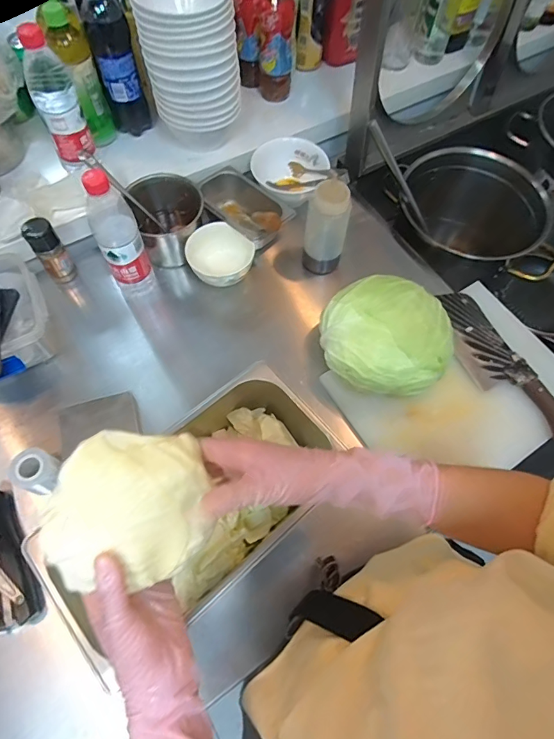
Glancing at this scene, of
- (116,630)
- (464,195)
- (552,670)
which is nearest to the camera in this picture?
(552,670)

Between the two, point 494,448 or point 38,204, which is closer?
point 494,448

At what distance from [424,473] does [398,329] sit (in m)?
0.288

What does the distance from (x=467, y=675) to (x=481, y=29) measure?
1.383 m

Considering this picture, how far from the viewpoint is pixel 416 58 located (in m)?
1.009

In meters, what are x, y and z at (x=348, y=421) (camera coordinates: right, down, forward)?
(0.109, 0.078, 0.676)

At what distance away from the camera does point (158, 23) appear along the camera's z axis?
664 mm

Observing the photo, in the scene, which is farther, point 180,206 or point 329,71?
point 329,71

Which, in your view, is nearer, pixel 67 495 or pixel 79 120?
pixel 67 495

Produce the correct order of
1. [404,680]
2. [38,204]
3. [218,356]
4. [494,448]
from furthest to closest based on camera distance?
[218,356]
[38,204]
[494,448]
[404,680]

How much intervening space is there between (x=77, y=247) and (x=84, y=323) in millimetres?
140

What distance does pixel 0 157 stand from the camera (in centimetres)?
81.1

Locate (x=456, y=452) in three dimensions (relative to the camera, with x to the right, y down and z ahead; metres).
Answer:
(0.266, 0.122, 0.660)

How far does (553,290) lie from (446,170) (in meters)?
0.447

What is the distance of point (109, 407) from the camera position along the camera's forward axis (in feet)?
2.201

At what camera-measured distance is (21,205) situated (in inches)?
27.53

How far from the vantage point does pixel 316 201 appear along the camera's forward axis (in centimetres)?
67.4

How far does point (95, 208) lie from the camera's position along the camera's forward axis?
0.632 meters

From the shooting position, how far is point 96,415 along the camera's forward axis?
0.670m

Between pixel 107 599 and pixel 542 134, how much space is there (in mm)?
1243

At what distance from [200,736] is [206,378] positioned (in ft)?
2.135

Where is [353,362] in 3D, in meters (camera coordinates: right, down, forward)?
(0.107, -0.010, 0.625)

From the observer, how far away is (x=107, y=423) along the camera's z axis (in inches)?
26.47
